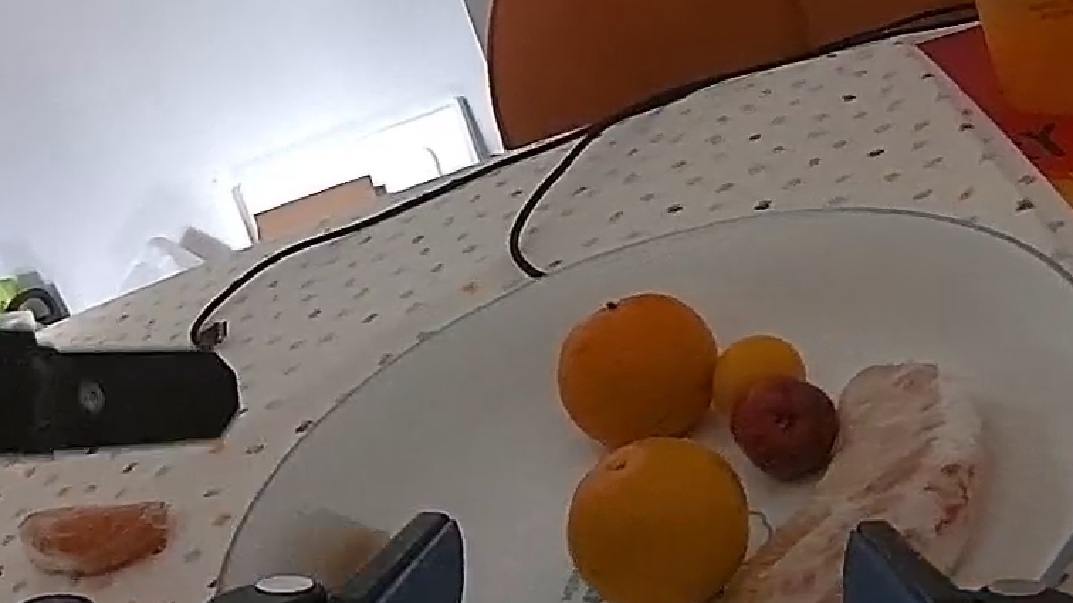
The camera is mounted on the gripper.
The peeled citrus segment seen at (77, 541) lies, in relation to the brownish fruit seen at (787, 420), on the left side of it in the image.
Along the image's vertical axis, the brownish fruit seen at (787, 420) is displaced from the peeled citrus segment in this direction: up.
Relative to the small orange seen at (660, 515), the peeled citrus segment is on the left in the image.
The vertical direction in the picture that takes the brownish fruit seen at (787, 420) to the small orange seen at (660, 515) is down.
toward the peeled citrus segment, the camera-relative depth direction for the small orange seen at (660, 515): farther
